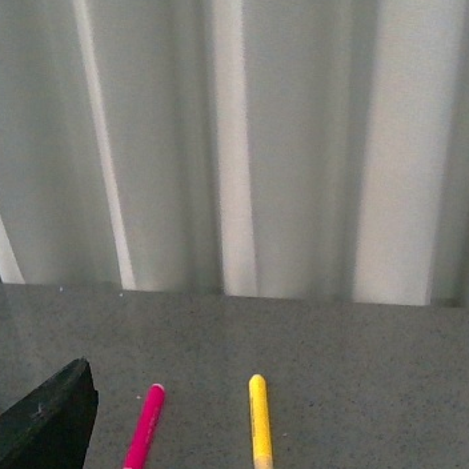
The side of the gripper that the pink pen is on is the left.
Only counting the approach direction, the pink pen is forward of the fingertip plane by twenty-one centimetres.
